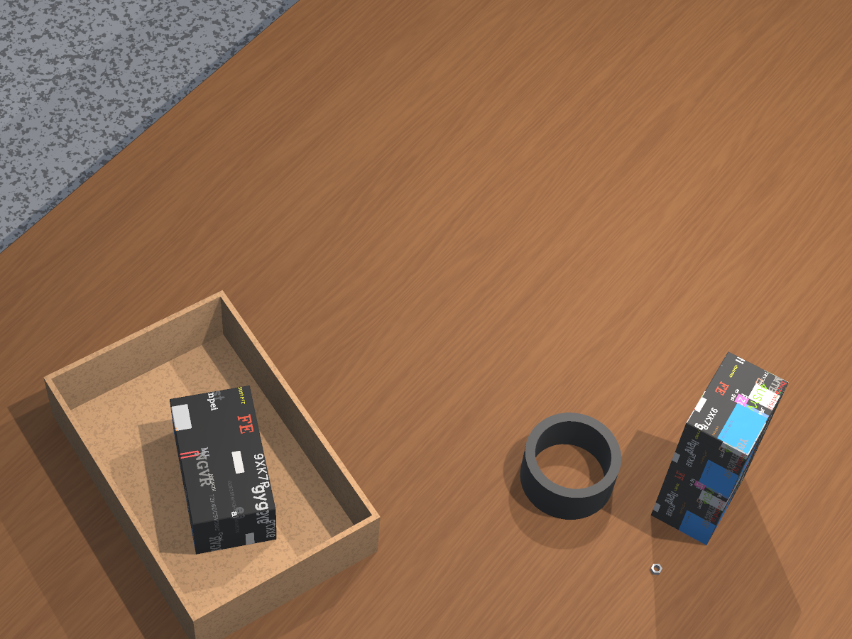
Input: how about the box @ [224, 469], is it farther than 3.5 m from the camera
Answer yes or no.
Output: No
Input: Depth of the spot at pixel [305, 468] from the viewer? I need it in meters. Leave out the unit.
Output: 1.71
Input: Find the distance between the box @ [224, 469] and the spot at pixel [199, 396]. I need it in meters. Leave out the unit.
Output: 0.08
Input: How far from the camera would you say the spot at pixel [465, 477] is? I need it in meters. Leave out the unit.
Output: 1.72
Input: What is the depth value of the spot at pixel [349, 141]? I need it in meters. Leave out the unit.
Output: 1.95
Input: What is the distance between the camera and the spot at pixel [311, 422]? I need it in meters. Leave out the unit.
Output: 1.66
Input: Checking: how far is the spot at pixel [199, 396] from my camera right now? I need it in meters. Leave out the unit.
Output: 1.67
